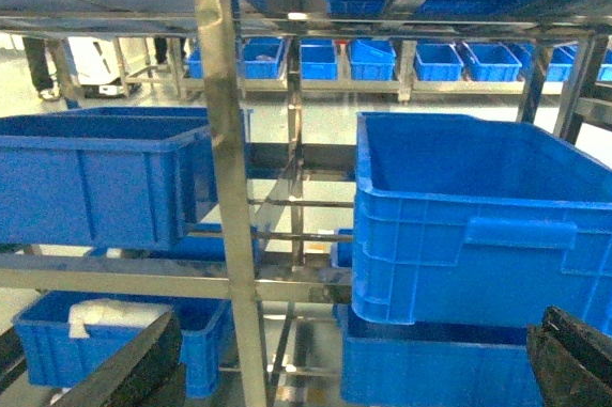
### How big is the sideways gap from the hand to the blue box seen at 488,222, and which way?
A) left: 6.1 in
B) right: 6.1 in
B

### How far ahead of the fingertips is the blue box seen at 488,222, measured along the gripper's pointing direction?
A) 11.2 in
B) 1.2 in
C) 2.5 in
D) 5.3 in
A

